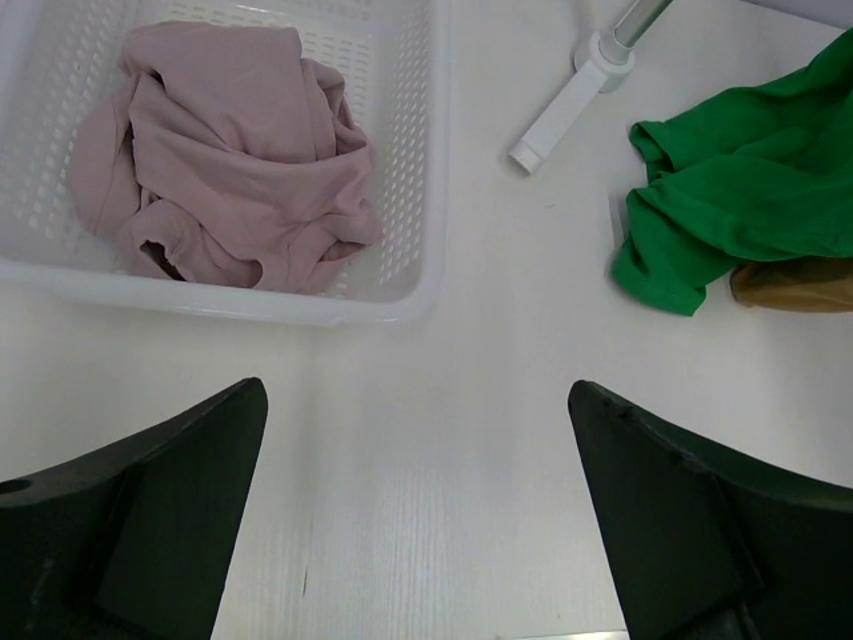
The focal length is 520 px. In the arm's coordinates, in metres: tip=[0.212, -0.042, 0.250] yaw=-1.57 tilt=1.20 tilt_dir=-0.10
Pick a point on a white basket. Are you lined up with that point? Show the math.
White basket: pixel (60, 46)
Where the gripper would land if lowered straight down: (338, 453)
Offset right in the image ≈ -0.201 m
Offset up in the image ≈ 0.242 m
Image right, in the arm's axes = (cos(yaw), sin(yaw)) = (cos(-1.57), sin(-1.57)) = (0.001, -1.000)
Image up, in the arm's axes = (-sin(yaw), cos(yaw)) = (1.000, 0.001)
Move = offset right × image right + offset up × image up = -0.201 × (0.001, -1.000) + 0.242 × (1.000, 0.001) = (0.242, 0.201) m
Target = tip + move = (0.212, -0.042) + (0.242, 0.201) = (0.454, 0.159) m
Distance to move = √(0.242² + 0.201²) = 0.315 m
Lined up (within 0.02 m)? 0.315 ≥ 0.02, so no
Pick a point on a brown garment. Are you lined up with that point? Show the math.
Brown garment: pixel (816, 286)
Where the gripper would land if lowered straight down: (338, 453)
Offset right in the image ≈ 0.361 m
Offset up in the image ≈ 0.135 m
Image right, in the arm's axes = (cos(yaw), sin(yaw)) = (cos(-1.57), sin(-1.57)) = (0.001, -1.000)
Image up, in the arm's axes = (-sin(yaw), cos(yaw)) = (1.000, 0.001)
Move = offset right × image right + offset up × image up = 0.361 × (0.001, -1.000) + 0.135 × (1.000, 0.001) = (0.135, -0.361) m
Target = tip + move = (0.212, -0.042) + (0.135, -0.361) = (0.347, -0.403) m
Distance to move = √(0.135² + (-0.361)²) = 0.385 m
Lined up (within 0.02 m)? 0.385 ≥ 0.02, so no
